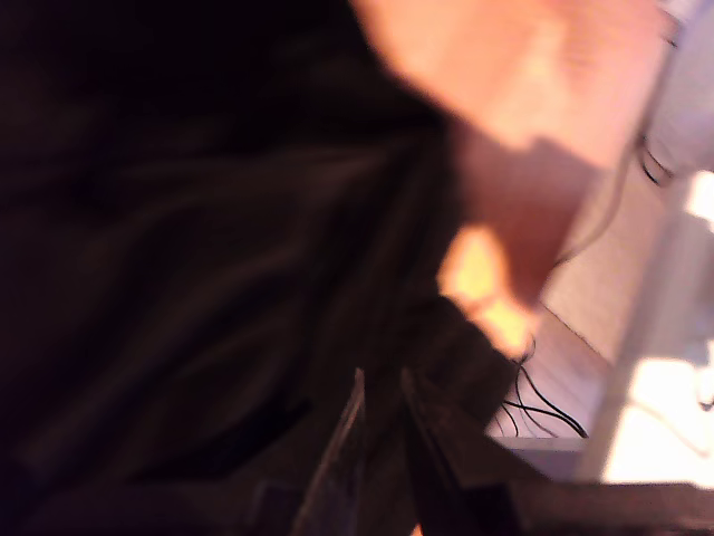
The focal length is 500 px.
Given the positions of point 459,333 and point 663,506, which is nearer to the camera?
point 663,506

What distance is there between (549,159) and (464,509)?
281mm

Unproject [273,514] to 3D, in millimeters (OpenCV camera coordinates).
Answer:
(-11, 28, 60)

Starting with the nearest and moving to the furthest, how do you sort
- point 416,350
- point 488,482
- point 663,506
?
point 663,506
point 488,482
point 416,350

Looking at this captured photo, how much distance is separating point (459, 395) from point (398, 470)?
1.93 inches

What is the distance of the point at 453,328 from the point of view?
0.843 feet

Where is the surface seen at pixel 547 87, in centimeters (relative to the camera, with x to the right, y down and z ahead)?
(11.4, -12.2, 32.5)

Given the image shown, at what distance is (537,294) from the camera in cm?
29.0

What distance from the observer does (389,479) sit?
221 millimetres

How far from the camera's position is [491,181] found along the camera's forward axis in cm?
28.7

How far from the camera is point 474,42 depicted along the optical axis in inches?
11.80

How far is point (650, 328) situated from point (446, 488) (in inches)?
11.75

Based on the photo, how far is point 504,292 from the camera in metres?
0.278

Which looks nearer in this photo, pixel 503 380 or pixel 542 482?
pixel 542 482

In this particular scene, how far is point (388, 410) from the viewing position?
0.227m

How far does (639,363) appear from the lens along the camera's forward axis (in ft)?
1.042

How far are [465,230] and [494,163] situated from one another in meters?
0.049

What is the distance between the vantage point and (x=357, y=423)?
115mm

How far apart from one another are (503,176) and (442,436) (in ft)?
0.746

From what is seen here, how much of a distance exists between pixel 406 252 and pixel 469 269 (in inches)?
1.56

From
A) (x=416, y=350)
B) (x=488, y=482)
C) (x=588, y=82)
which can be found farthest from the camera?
(x=588, y=82)

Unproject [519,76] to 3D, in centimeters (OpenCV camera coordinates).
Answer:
(9.3, -12.5, 31.4)

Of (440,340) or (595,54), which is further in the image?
(595,54)
